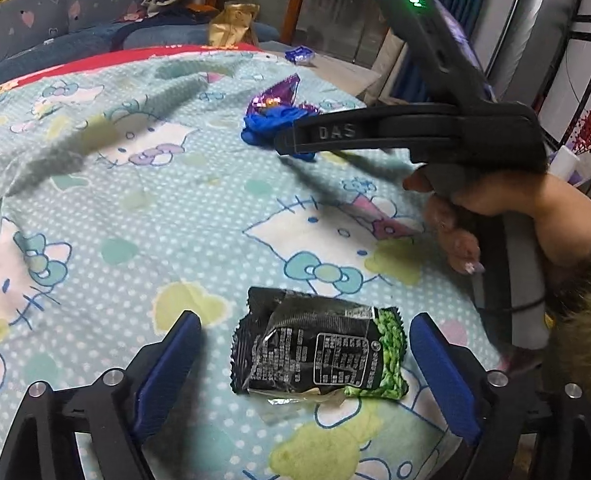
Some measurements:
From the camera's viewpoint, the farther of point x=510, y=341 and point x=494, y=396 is point x=510, y=341.
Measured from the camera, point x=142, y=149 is 21 cm away.
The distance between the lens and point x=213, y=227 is 17 cm.
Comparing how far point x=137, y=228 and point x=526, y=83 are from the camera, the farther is point x=526, y=83.
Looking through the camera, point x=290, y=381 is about 11 cm away.
